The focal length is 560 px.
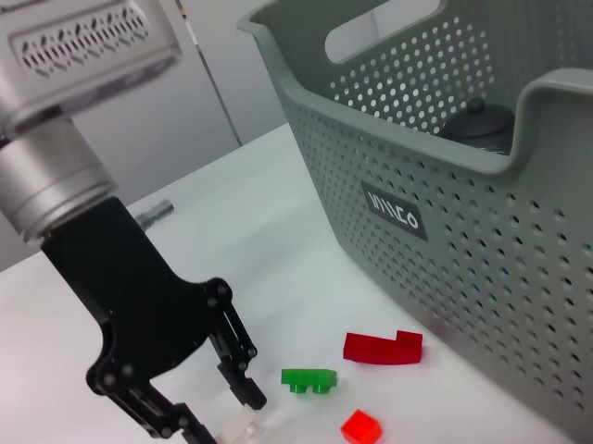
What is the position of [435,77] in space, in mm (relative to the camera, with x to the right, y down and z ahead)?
(113, -126, 480)

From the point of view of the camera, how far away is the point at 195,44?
2.531 ft

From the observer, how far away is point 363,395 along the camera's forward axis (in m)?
0.336

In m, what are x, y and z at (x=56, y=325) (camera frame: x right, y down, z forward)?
(-0.224, 0.091, 0.517)

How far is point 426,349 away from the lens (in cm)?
34.7

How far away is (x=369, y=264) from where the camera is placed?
0.391 m

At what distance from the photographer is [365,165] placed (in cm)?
29.6

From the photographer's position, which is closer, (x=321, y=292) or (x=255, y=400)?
(x=255, y=400)

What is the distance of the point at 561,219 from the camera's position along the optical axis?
189 millimetres

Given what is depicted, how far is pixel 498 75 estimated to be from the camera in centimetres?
50.5

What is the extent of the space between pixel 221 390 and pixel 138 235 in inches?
5.92

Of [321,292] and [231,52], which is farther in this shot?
[231,52]

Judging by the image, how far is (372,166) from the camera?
0.288 m

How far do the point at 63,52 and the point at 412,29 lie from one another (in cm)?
29.6

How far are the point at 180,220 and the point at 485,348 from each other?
389 millimetres

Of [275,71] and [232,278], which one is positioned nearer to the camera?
[275,71]

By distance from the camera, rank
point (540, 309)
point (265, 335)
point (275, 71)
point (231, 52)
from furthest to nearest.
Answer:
point (231, 52), point (265, 335), point (275, 71), point (540, 309)

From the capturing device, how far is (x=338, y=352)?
37.0cm

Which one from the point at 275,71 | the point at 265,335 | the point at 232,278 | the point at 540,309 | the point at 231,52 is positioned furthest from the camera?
the point at 231,52

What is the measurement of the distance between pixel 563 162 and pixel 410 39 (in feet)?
1.032

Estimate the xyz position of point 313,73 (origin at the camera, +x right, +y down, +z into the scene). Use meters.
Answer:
(0.009, -0.115, 0.426)

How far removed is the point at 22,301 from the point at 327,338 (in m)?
0.357

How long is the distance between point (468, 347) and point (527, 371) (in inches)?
1.84
